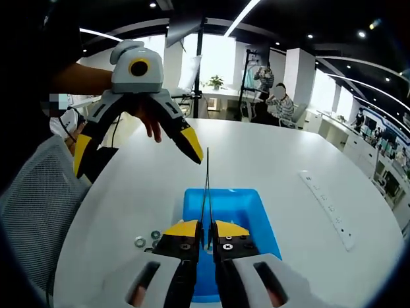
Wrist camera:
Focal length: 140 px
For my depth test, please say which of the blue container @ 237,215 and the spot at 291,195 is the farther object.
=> spot at 291,195
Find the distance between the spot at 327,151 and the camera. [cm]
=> 54
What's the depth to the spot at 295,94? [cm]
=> 306
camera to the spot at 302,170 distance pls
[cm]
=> 37
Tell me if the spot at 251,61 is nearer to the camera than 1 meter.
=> Nope.
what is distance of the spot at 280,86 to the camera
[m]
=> 1.65
